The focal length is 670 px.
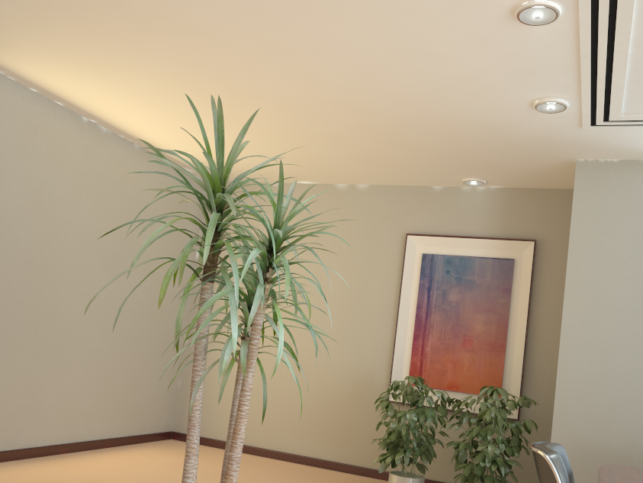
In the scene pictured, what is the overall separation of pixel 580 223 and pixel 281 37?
9.64 feet

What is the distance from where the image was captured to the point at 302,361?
719 centimetres

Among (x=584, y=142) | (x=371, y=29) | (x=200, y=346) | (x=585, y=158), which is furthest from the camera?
(x=585, y=158)

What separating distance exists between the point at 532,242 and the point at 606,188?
1110 millimetres

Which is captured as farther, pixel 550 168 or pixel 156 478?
pixel 550 168

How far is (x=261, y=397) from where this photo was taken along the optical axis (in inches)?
287

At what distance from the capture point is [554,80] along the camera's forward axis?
13.9 feet

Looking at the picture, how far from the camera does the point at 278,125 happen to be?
18.8 feet

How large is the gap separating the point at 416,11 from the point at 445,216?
351 cm

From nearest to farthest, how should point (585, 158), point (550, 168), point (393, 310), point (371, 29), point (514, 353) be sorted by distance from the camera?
1. point (371, 29)
2. point (585, 158)
3. point (550, 168)
4. point (514, 353)
5. point (393, 310)

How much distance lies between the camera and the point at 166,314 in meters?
7.44

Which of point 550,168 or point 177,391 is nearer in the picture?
point 550,168

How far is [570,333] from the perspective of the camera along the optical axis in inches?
212

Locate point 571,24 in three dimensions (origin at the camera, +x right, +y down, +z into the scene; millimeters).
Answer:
(1294, -1115, 3565)

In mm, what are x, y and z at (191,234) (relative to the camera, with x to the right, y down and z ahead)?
(-1504, -75, 7845)

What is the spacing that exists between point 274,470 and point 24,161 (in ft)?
11.8

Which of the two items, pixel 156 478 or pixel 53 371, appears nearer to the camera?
pixel 156 478

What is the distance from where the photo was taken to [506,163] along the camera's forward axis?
599 centimetres

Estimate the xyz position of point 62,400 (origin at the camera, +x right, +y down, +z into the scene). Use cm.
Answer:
(-235, 144, 603)

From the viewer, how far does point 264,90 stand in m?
5.00

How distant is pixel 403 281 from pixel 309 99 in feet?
8.25

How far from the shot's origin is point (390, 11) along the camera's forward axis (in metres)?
3.66

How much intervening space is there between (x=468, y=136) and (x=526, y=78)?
1196 mm
